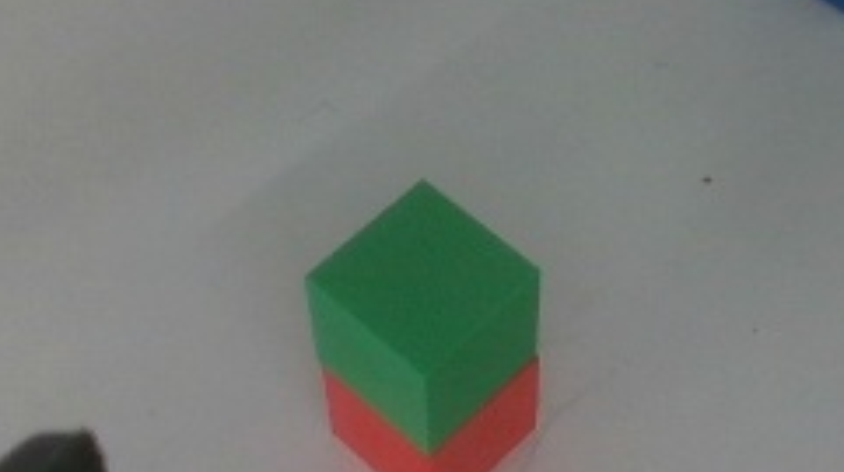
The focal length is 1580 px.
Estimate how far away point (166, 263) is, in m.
0.605
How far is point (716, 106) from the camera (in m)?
0.650
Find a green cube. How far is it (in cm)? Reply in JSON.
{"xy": [422, 291], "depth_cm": 46.1}
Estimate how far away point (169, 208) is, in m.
0.622
